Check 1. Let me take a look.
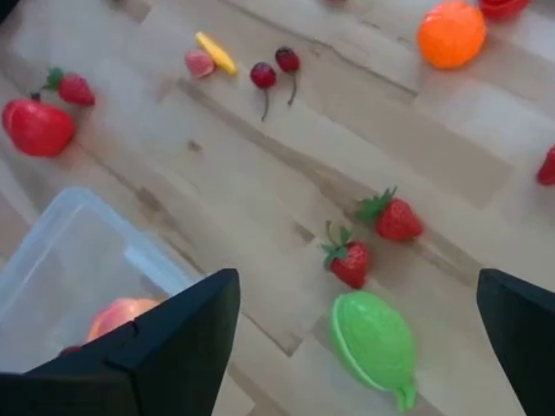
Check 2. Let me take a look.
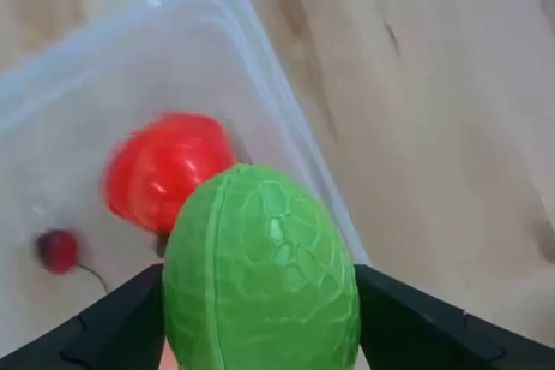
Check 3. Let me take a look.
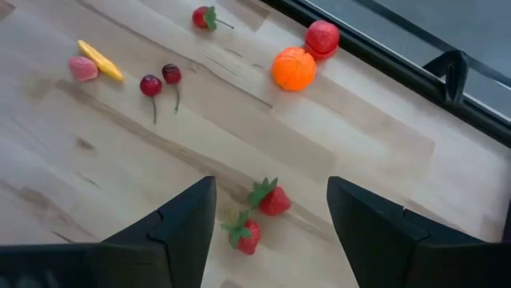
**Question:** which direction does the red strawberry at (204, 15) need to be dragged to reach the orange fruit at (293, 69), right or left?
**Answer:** Right.

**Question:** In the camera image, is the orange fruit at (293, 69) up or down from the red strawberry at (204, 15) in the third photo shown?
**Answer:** Down.

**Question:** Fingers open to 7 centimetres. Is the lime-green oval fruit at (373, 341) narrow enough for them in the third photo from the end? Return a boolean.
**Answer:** True

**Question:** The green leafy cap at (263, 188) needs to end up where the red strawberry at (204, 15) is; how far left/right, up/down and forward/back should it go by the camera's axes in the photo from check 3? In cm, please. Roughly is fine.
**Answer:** 7 centimetres left, 20 centimetres up, 4 centimetres forward.

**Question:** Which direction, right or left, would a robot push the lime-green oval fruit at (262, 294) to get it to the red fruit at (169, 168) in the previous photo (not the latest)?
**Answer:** Left.

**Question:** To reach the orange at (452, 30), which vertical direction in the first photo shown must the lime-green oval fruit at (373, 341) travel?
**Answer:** Up.

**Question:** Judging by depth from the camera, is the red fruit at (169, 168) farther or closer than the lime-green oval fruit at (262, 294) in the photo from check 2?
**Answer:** Farther.

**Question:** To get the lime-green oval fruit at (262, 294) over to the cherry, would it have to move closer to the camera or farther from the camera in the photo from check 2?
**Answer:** Farther.

